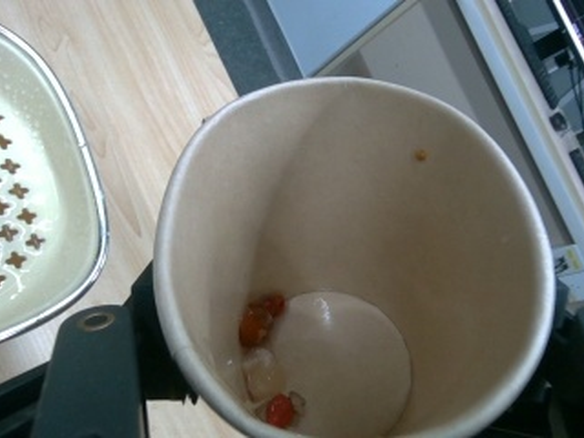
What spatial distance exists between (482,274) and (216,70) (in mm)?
437

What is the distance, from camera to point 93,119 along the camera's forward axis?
335 mm

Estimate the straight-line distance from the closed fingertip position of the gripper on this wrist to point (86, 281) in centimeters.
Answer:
11.0

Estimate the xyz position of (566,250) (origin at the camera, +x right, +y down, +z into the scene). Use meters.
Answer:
(0.829, 0.096, 1.178)

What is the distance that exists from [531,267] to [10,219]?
0.655 ft

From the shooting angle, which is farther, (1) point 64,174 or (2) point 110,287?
(2) point 110,287

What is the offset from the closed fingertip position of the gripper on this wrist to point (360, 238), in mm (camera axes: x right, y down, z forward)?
(14, 0, 26)

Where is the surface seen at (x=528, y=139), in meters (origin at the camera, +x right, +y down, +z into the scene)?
(0.703, -0.236, 1.164)

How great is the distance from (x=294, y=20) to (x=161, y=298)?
5.545ft

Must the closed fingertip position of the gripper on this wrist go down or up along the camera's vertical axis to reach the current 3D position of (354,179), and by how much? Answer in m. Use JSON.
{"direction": "up", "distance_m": 0.019}

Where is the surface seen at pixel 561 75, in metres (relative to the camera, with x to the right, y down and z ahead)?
(1.035, -0.551, 1.499)

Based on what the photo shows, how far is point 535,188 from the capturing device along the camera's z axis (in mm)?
1196

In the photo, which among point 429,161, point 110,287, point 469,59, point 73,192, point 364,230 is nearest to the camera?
point 429,161

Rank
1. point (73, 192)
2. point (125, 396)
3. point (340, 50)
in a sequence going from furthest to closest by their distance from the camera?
point (340, 50) > point (73, 192) > point (125, 396)

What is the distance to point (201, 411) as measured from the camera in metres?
0.311

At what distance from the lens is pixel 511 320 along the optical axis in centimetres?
7.5

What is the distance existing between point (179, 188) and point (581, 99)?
1.832 meters

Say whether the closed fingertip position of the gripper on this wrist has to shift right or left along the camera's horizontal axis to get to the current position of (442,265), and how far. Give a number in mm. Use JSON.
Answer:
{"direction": "right", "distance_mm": 31}

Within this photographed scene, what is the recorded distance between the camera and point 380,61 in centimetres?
141.1

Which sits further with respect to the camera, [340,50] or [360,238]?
[340,50]

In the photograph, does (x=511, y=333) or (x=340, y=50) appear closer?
(x=511, y=333)

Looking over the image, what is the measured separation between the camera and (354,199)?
0.421 ft

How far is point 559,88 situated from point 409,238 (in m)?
1.771

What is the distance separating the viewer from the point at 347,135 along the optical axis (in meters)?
0.110

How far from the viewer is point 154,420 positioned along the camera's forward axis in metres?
0.284

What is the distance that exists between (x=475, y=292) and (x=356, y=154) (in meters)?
0.049

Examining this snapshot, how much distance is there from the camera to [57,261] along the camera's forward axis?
0.585 ft
